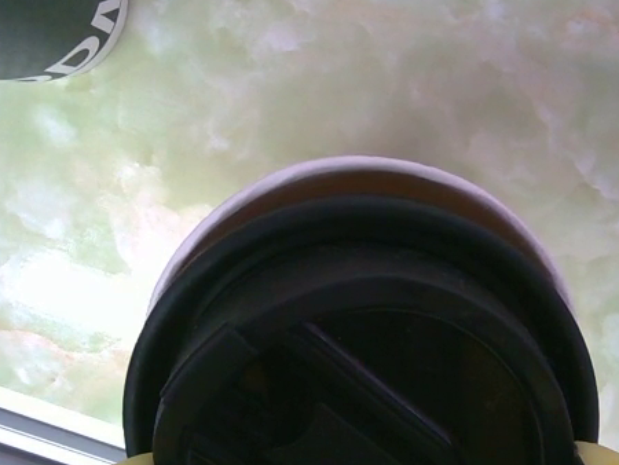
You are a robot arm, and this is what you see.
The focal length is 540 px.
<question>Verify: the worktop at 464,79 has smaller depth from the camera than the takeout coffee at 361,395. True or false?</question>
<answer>False.</answer>
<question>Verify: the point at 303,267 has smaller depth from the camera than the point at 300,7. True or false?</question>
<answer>True.</answer>
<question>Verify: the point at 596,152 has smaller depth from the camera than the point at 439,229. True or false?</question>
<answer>False.</answer>
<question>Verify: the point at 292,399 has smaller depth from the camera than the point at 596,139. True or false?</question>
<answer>True.</answer>
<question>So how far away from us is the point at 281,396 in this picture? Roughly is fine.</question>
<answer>The point at 281,396 sits about 82 mm away.</answer>
